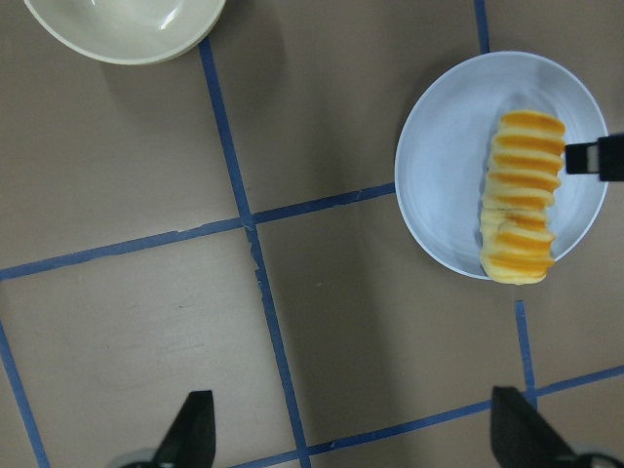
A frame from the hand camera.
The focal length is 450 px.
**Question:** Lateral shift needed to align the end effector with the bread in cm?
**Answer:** right 16.4 cm

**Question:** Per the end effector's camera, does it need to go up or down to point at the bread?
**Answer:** up

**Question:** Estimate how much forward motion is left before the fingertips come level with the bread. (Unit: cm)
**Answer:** ~23.7 cm

